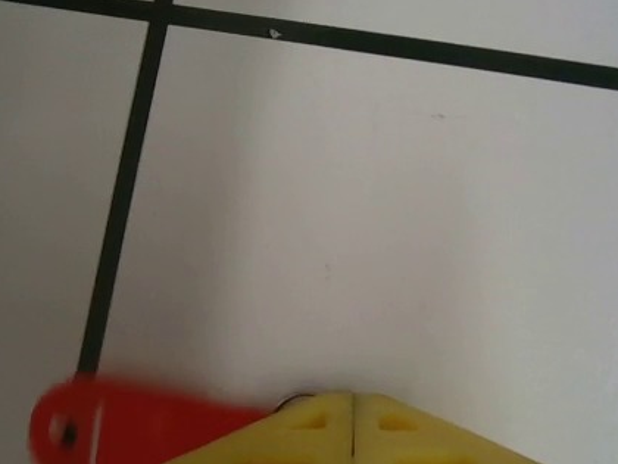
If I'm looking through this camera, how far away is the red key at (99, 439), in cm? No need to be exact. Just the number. 11
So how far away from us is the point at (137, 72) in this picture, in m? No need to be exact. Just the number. 0.11
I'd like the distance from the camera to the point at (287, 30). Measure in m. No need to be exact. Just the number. 0.10
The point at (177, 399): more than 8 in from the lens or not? no
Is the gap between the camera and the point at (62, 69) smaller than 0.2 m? yes
